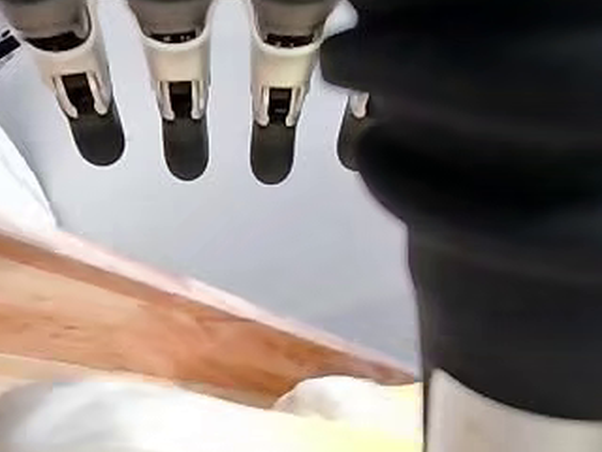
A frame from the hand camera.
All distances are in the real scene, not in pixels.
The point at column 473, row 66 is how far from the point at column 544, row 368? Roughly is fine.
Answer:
3 centimeters
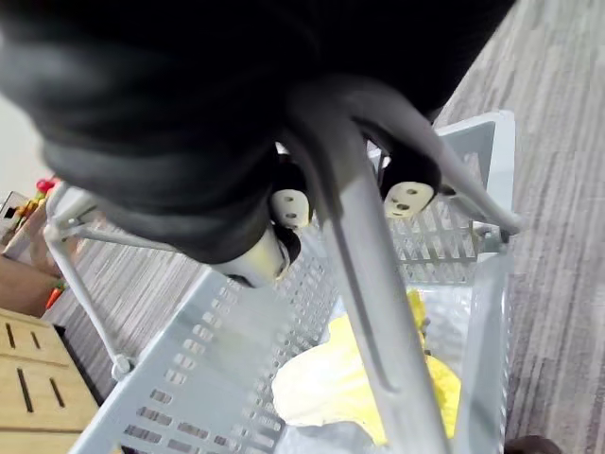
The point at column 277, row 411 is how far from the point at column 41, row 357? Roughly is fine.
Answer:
122 centimeters
